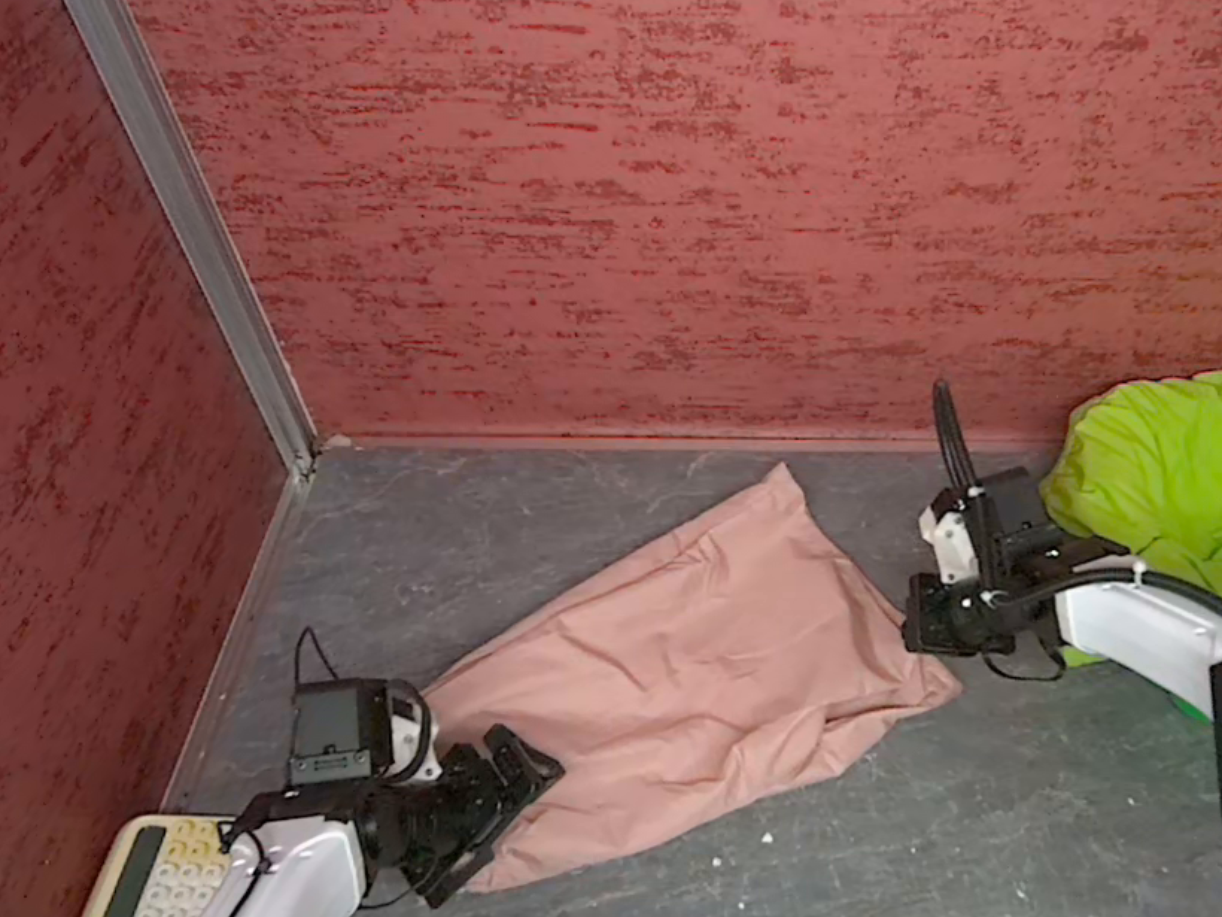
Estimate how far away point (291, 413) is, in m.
1.212
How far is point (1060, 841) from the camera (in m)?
0.940
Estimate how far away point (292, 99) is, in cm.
95.1
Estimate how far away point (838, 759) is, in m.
0.971
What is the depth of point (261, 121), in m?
0.969
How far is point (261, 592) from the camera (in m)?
1.155
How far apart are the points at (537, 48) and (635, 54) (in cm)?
8.2
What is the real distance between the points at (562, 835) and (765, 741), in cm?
18.5
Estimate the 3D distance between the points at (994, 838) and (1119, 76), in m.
0.665
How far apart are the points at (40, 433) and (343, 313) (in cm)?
36.0
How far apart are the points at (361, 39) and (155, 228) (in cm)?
27.2
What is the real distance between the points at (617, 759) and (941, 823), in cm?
29.0
